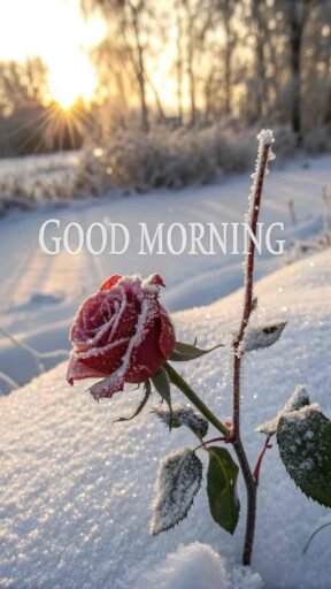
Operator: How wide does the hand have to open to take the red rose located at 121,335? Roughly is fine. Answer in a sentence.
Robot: The span of the red rose located at 121,335 from edge to edge is 0.07m.
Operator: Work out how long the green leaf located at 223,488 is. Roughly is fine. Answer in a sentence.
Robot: In the real world, the longest dimension of the green leaf located at 223,488 is about 0.05m.
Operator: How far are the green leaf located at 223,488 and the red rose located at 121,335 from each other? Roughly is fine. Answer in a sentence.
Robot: A straight line from the green leaf located at 223,488 to the red rose located at 121,335 would be 0.11m long.
